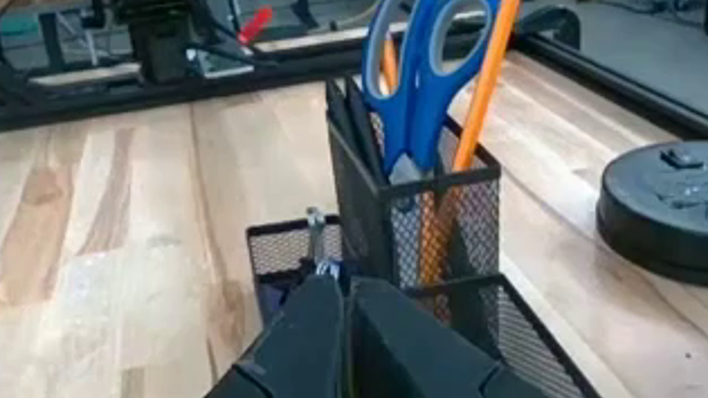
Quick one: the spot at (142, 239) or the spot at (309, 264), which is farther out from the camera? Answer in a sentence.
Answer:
Of the spot at (309, 264) and the spot at (142, 239), the camera is farther from the spot at (142, 239).
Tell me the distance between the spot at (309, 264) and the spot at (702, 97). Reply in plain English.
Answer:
Straight-line distance, the spot at (309, 264) to the spot at (702, 97): 287.0 cm.
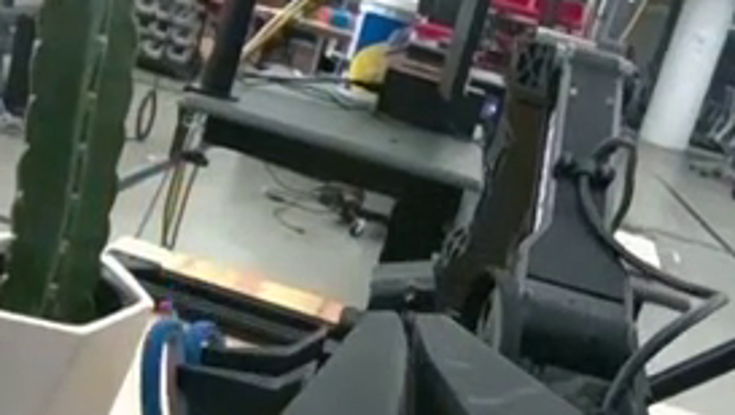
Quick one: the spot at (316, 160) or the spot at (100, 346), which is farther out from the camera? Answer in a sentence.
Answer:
Of the spot at (100, 346) and the spot at (316, 160), the camera is farther from the spot at (316, 160).
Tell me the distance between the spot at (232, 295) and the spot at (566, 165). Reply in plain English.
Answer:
Straight-line distance, the spot at (232, 295) to the spot at (566, 165): 69.7 cm.
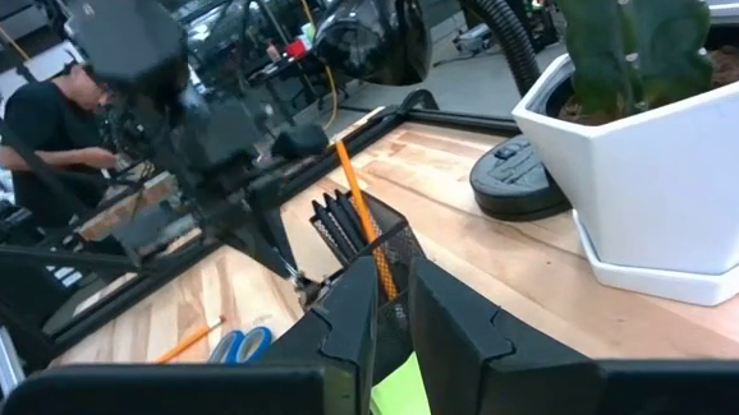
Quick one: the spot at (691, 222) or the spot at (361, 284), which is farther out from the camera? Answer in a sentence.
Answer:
Of the spot at (361, 284) and the spot at (691, 222), the camera is farther from the spot at (691, 222).
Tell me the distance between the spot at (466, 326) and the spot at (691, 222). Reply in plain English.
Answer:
Straight-line distance, the spot at (466, 326) to the spot at (691, 222): 21.8 cm.
